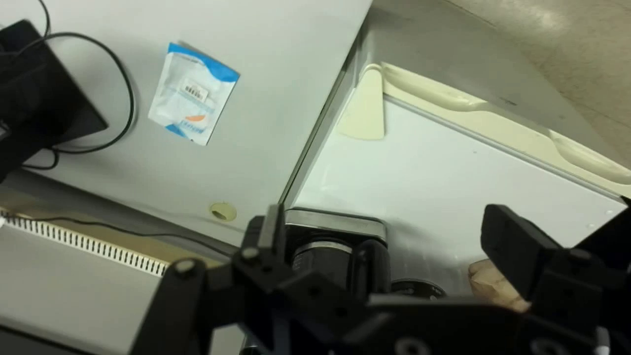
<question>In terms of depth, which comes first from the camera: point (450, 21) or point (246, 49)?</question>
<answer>point (246, 49)</answer>
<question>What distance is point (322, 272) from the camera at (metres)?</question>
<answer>0.582 m</answer>
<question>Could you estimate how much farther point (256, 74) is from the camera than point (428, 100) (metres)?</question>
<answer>0.196 m</answer>
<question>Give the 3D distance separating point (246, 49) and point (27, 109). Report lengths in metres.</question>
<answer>0.540 m</answer>
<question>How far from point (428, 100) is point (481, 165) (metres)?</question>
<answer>0.138 m</answer>
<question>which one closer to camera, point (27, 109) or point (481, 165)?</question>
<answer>point (481, 165)</answer>
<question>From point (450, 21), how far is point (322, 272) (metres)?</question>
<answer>0.815 m</answer>
